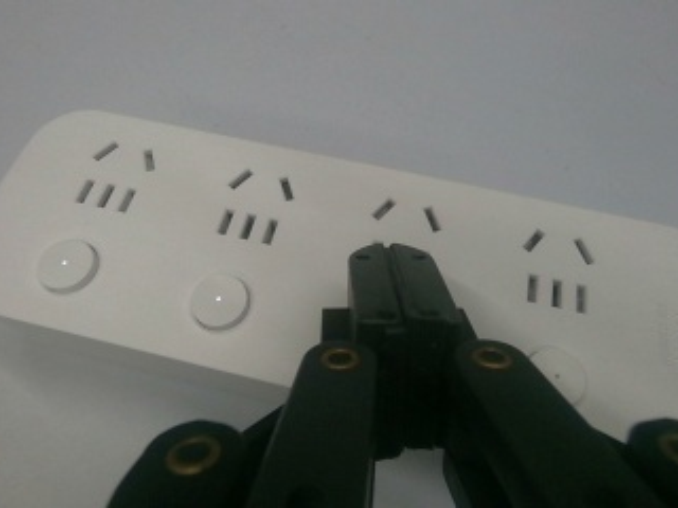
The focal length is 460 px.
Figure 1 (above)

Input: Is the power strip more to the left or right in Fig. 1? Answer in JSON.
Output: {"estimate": "left"}
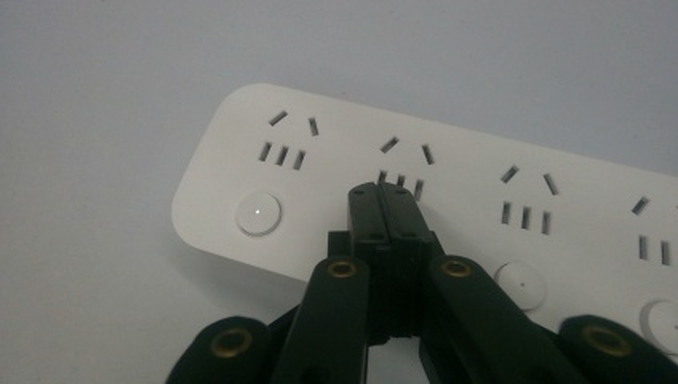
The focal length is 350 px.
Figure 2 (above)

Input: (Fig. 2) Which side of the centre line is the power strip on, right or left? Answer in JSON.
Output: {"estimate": "right"}
